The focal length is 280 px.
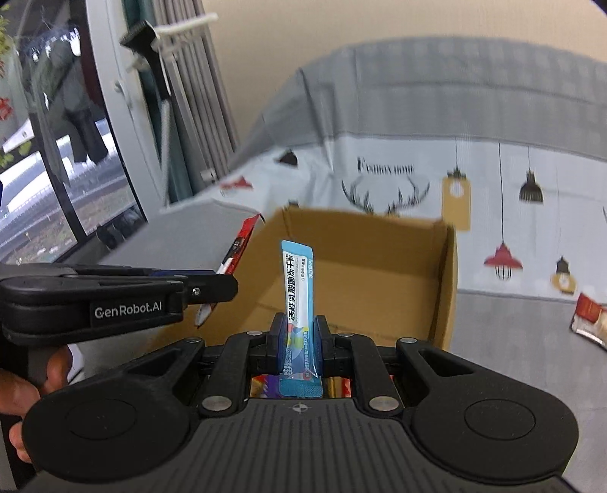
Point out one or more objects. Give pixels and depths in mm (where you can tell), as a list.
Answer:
- box (449, 280)
- blue stick sachet (298, 288): 143 mm

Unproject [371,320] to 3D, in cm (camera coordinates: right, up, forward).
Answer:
(9.7, -8.8, 37.8)

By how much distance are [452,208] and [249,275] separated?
400 millimetres

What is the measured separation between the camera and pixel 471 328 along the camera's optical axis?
1.165 ft

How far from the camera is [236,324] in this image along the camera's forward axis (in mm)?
399

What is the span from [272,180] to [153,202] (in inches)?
29.63

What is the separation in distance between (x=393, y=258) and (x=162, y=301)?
1.231ft

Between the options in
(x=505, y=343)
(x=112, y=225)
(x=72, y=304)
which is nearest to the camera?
(x=72, y=304)

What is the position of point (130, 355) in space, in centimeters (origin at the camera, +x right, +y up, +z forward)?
(-19.6, -11.2, 26.6)

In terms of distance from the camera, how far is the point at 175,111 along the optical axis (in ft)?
2.315

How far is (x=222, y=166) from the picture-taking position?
2.983 ft

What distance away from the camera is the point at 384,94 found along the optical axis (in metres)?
0.538

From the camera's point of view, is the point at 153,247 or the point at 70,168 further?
the point at 70,168

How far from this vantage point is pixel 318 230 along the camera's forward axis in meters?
0.471

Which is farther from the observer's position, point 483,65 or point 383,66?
point 383,66

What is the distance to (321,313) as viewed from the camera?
0.406 metres

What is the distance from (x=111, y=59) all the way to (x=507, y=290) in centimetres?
137.1

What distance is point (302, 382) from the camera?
4.47 inches
